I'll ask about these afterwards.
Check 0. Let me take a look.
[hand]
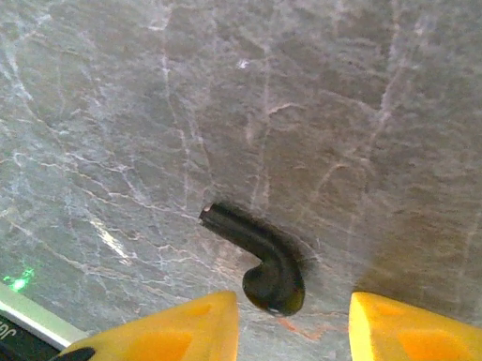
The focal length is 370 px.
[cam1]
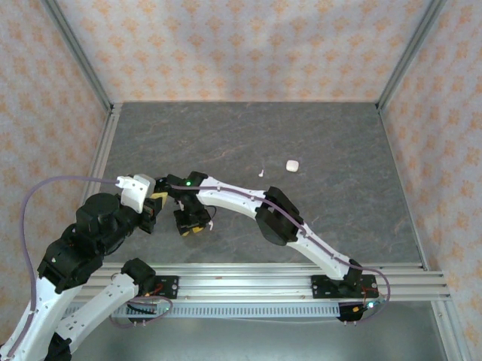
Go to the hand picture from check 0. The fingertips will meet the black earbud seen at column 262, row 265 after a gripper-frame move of 0.3 inches to the left, 0.6 inches up and 0.0 inches back.
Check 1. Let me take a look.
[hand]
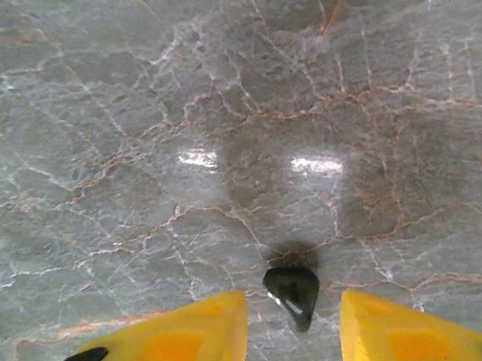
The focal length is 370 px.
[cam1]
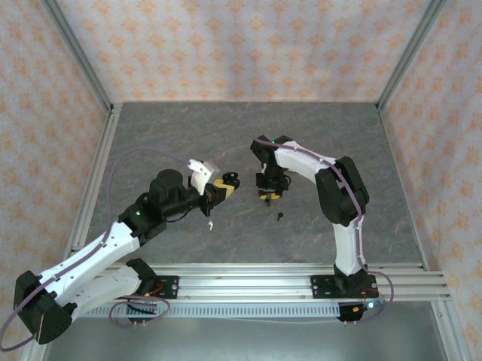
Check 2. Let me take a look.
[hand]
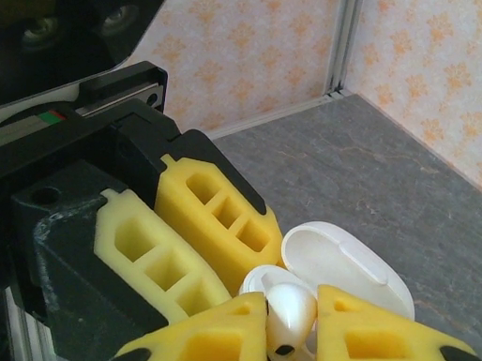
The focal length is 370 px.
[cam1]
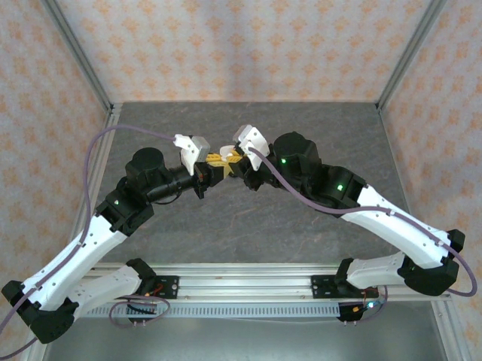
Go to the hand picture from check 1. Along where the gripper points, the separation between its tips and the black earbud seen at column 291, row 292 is 0.4 inches.
